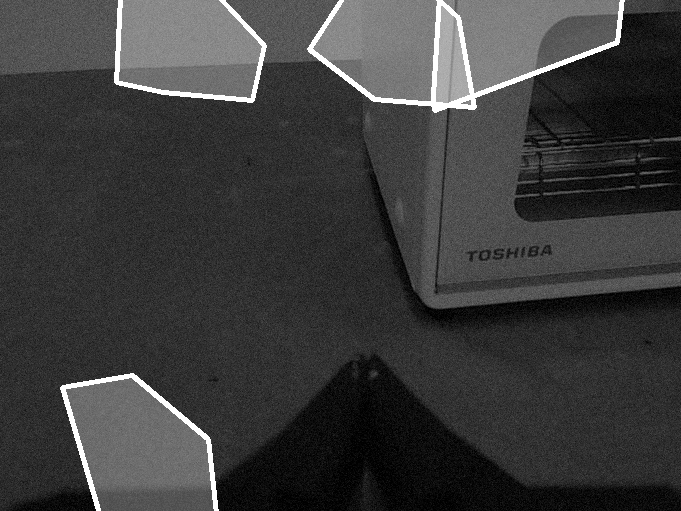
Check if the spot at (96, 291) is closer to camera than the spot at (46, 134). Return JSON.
{"estimate": true}

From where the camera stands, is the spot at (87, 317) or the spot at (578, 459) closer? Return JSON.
{"estimate": "spot at (578, 459)"}

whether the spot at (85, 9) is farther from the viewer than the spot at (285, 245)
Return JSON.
{"estimate": true}

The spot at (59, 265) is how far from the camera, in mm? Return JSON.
{"estimate_mm": 364}

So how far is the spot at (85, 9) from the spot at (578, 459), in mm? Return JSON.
{"estimate_mm": 656}

